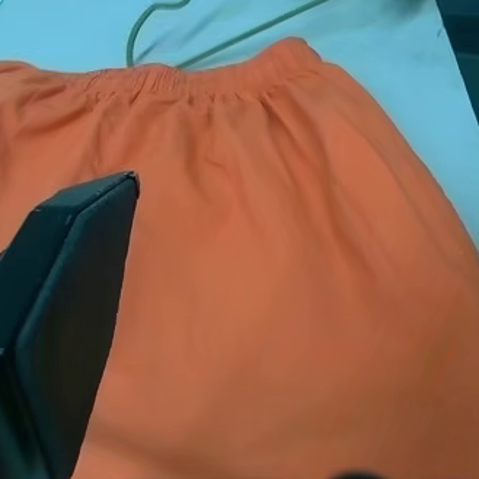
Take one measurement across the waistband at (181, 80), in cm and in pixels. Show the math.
True size ≈ 15.4 cm
Opposite edges: (99, 95), (318, 57)
Size in pixels = sqrt((318 - 99)^2 + (95 - 57)^2) = 222 px
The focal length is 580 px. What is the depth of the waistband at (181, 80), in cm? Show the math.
Depth = focal length * true size / size in pixels = 580 * 15.4 / 222 = 40.2 cm
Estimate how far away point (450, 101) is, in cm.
37.1
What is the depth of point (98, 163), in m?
0.353
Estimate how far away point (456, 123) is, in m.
0.357
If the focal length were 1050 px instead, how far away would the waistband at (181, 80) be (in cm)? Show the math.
Depth = focal length * true size / size in pixels = 1050 * 15.4 / 222 = 72.8 cm
